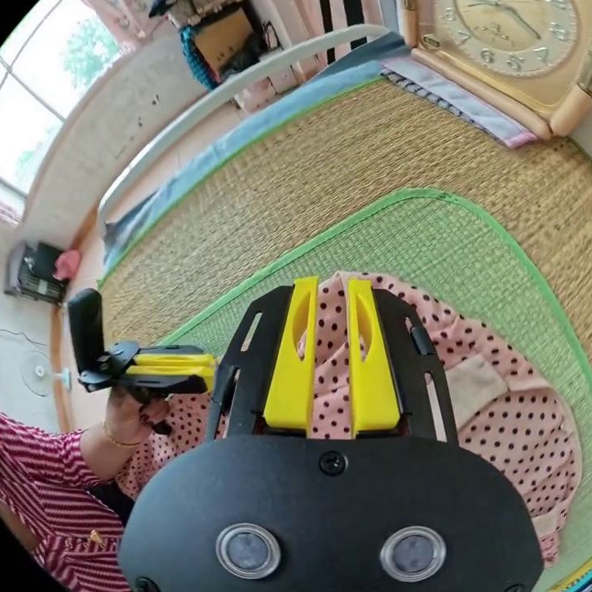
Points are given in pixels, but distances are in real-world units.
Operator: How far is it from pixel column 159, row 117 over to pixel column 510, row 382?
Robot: Roughly 279.7 cm.
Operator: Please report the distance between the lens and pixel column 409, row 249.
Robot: Roughly 32.2 cm.
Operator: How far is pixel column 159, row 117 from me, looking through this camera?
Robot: Roughly 158.3 cm.
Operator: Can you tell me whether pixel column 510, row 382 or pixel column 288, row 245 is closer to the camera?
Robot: Pixel column 510, row 382.
